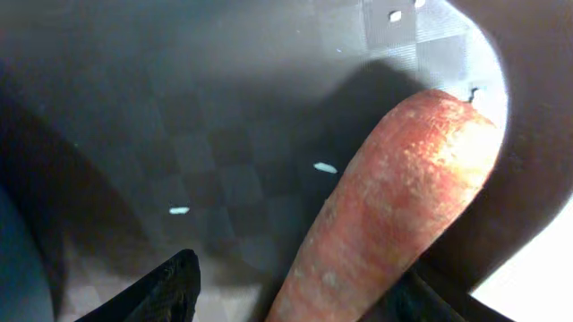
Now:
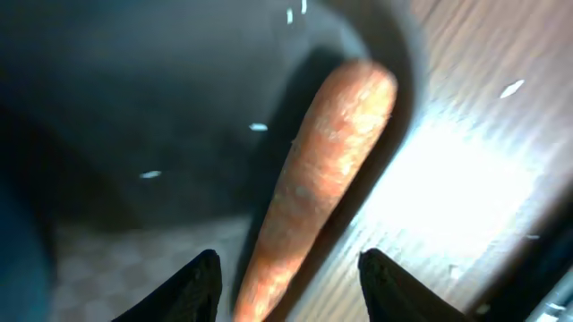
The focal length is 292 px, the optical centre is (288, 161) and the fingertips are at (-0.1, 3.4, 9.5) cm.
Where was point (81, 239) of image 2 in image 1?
[92, 268]
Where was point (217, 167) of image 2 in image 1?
[263, 211]
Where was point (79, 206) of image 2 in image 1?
[92, 232]
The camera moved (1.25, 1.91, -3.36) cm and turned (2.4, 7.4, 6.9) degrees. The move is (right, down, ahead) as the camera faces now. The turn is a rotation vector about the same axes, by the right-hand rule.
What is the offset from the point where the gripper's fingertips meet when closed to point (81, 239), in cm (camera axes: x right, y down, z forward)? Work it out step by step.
Match in image 1: (92, 268)
Lens distortion: small
Without the rotation = (92, 268) rotated by (-2.4, -7.4, -6.9) degrees = (45, 322)
Parallax in y = 322 - 239 = 83 px
Pixels from centre = 322 - 161 = 161 px
Depth = (focal length × move down - pixels from centre × move ahead) / parallax = (292 × 1.91 - 161 × (-3.36)) / 83 = (557.72 - (-540.96)) / 83 = 1098.68 / 83 = 13.2 cm
Right of the camera ≈ -9.5 cm
Down from the camera ≈ 3.6 cm
From the fingertips = (right, down, depth) - fingertips = (-9.5, 3.6, 13.2) - (-0.1, 3.4, 9.5) = (-9.4, 0.2, 3.7) cm
Would the fingertips close on that exact spot? no
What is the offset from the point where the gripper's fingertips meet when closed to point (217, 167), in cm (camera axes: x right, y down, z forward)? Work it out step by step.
Match in image 1: (263, 211)
Lens distortion: small
Without the rotation = (263, 211) rotated by (-2.4, -7.4, -6.9) degrees = (231, 230)
Parallax in y = 230 - 167 = 63 px
Pixels from centre = 230 - 161 = 69 px
Depth = (focal length × move down - pixels from centre × move ahead) / parallax = (292 × 1.91 - 69 × (-3.36)) / 63 = (557.72 - (-231.84)) / 63 = 789.56 / 63 = 12.5 cm
Right of the camera = (x - centre x) × depth / focal length = (217 - 288) × 12.5 / 292 = -3.0 cm
Down from the camera = (y - centre y) × depth / focal length = (167 - 161) × 12.5 / 292 = 0.3 cm
From the fingertips = (right, down, depth) - fingertips = (-3.0, 0.3, 12.5) - (-0.1, 3.4, 9.5) = (-2.9, -3.1, 3.0) cm
Would the fingertips close on that exact spot? no
